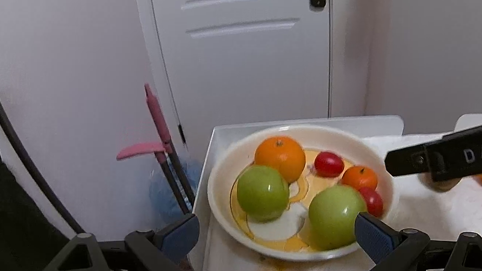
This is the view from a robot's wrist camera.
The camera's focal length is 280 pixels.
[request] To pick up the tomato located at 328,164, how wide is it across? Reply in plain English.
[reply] About 1.4 inches.
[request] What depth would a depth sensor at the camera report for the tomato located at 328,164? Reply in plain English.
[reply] Looks like 12.4 inches.
